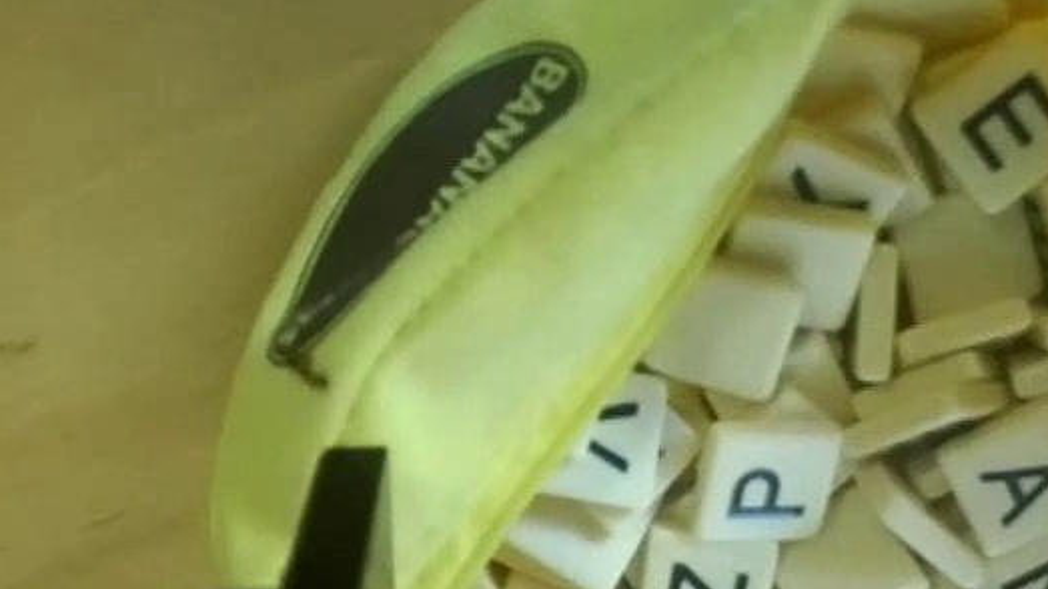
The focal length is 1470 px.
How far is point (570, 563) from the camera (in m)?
0.209
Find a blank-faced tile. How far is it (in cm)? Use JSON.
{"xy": [718, 347], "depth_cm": 20.3}
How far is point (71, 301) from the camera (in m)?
0.218
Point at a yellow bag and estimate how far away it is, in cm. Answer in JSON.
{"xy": [521, 213], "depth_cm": 16.9}
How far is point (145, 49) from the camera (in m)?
0.206
